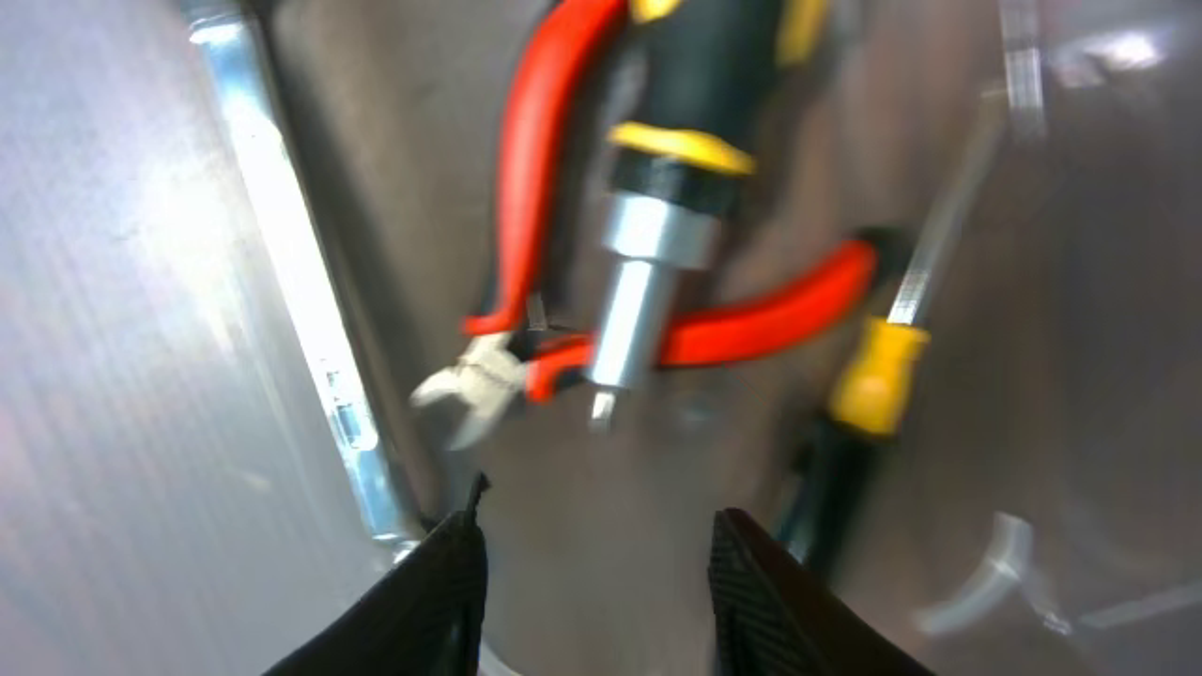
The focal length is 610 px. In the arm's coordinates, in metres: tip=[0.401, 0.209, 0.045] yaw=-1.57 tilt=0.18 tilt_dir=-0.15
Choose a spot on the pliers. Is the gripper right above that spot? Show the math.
Pliers: at (508, 368)
Going straight down, the gripper lands at: (590, 422)
Gap right in the picture: about -0.019 m
Gap up in the picture: about 0.017 m
Picture right, in the arm's axes = (cos(yaw), sin(yaw)) = (cos(-1.57), sin(-1.57)) = (0.001, -1.000)
Picture up, in the arm's axes = (-sin(yaw), cos(yaw)) = (1.000, 0.001)
Move = gap right * picture right + gap up * picture up = -0.019 * (0.001, -1.000) + 0.017 * (1.000, 0.001) = (0.017, 0.019) m
New position = tip + move = (0.401, 0.209) + (0.017, 0.019) = (0.418, 0.228) m
Length of the move = sqrt(0.017^2 + 0.019^2) = 0.025 m
Lined up (within 0.02 m)? 0.025 >= 0.02, so no
